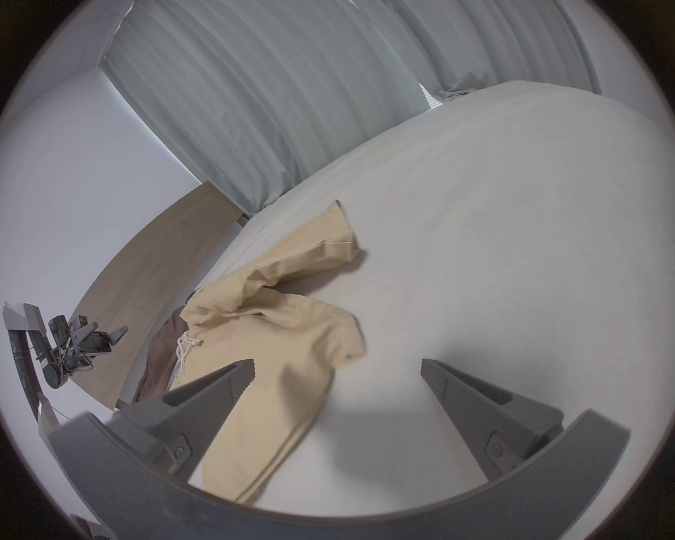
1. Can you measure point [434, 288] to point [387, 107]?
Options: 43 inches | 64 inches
43 inches
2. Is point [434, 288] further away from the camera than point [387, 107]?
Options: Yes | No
No
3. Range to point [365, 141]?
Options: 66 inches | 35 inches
35 inches
